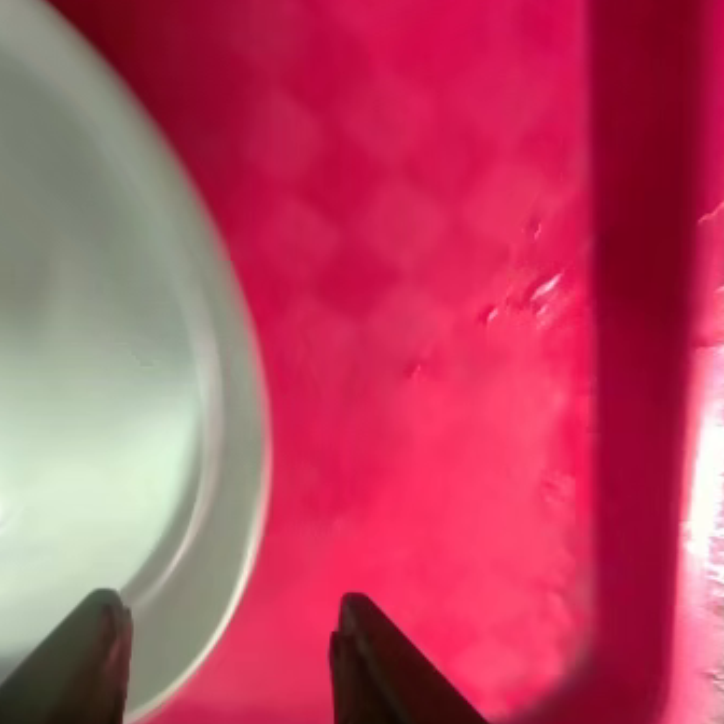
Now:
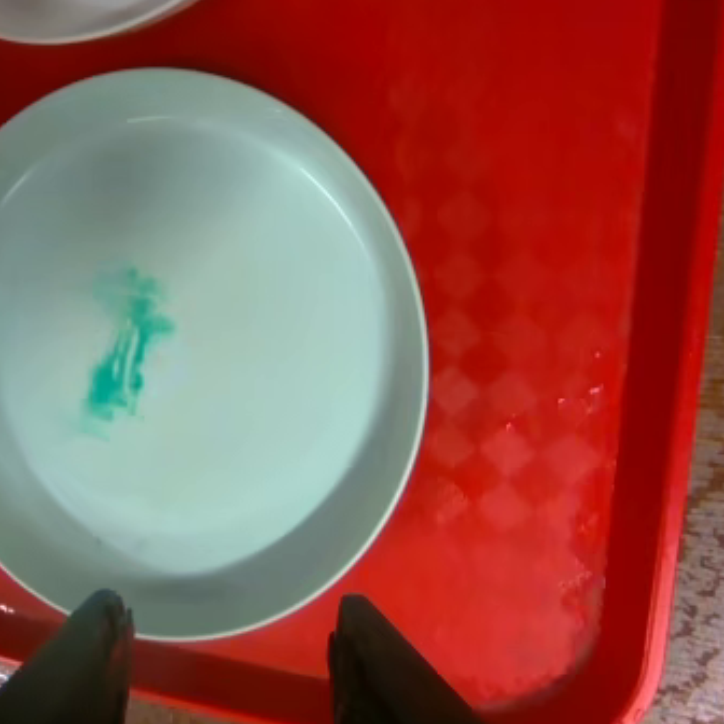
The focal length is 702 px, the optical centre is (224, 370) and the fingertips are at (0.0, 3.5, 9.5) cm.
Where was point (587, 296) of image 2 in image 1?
[504, 127]
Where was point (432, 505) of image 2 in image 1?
[317, 510]
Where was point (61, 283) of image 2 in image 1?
out of view
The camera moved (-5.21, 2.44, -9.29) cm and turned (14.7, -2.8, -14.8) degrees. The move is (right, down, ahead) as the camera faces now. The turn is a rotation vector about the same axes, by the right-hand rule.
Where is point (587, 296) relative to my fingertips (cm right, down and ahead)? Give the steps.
Match in image 1: (504, 127)
Lens distortion: small
Corrected for the turn = (504, 127) rotated by (-14.7, 2.8, 14.8) degrees = (561, 392)
Parallax in y = 392 - 296 = 96 px
Pixels from centre = 392 - 370 = 22 px
Depth = (focal length * move down - pixels from centre * move ahead) / parallax = (702 * 2.44 - 22 * (-9.29)) / 96 = (1712.88 - (-204.38)) / 96 = 1917.26 / 96 = 20.0 cm
Right of the camera = (x - centre x) * depth / focal length = (587 - 224) * 20.0 / 702 = 10.3 cm
Down from the camera = (y - centre y) * depth / focal length = (296 - 370) * 20.0 / 702 = -2.1 cm
From the fingertips = (right, down, depth) - fingertips = (10.3, -2.1, 20.0) - (0.0, 3.5, 9.5) = (10.3, -5.6, 10.5) cm
Between the fingers? no
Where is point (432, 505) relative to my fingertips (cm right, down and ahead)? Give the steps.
Match in image 1: (317, 510)
Lens distortion: small
Corrected for the turn = (317, 510) rotated by (-14.7, 2.8, 14.8) degrees = (295, 739)
Parallax in y = 739 - 505 = 234 px
Pixels from centre = 739 - 370 = 369 px
Depth = (focal length * move down - pixels from centre * move ahead) / parallax = (702 * 2.44 - 369 * (-9.29)) / 234 = (1712.88 - (-3428.01)) / 234 = 5140.89 / 234 = 22.0 cm
Right of the camera = (x - centre x) * depth / focal length = (432 - 224) * 22.0 / 702 = 6.5 cm
Down from the camera = (y - centre y) * depth / focal length = (505 - 370) * 22.0 / 702 = 4.2 cm
From the fingertips = (right, down, depth) - fingertips = (6.5, 4.2, 22.0) - (0.0, 3.5, 9.5) = (6.5, 0.7, 12.5) cm
Between the fingers? no
